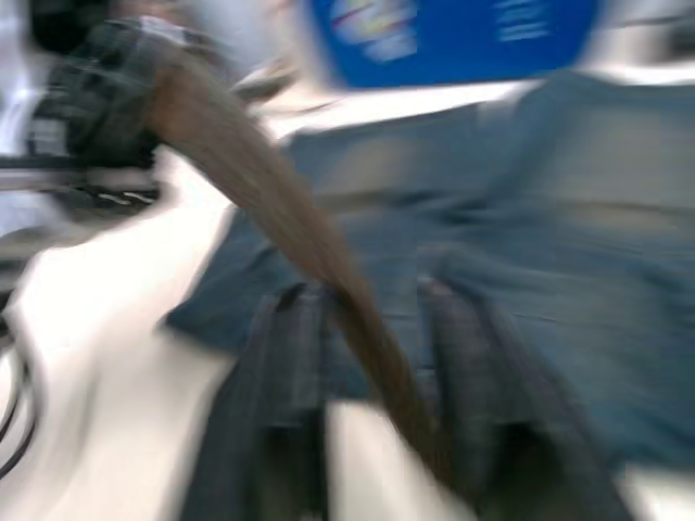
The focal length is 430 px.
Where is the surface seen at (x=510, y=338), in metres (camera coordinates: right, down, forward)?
(0.029, 0.014, 0.070)

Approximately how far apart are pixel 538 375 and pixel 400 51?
604 millimetres

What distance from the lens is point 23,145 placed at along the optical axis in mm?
162

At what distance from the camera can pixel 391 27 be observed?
56.3 cm

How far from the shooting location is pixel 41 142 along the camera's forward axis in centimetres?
15.9

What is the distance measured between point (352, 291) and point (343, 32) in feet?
2.009

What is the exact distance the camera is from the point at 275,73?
81.8 centimetres

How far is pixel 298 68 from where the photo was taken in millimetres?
749

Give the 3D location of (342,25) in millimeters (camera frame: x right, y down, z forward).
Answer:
(2, -333, 598)

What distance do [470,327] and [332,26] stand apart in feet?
2.097

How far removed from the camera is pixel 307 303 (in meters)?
0.078

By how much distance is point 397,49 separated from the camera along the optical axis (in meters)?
0.581

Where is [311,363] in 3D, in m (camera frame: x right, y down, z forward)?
(-0.005, 0.016, 0.064)

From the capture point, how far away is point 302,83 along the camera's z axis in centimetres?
74.2

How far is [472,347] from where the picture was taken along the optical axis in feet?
0.225
